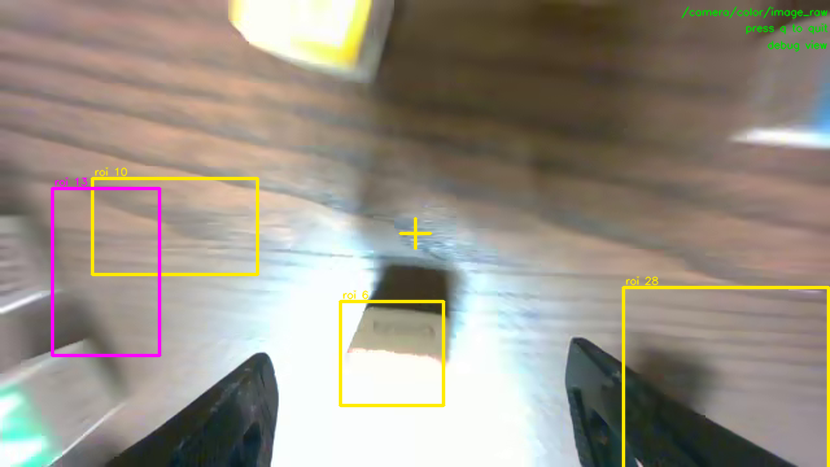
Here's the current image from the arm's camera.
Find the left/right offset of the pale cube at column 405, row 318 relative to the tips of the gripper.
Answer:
0.2 centimetres to the left
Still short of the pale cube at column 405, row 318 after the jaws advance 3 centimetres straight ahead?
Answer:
Yes
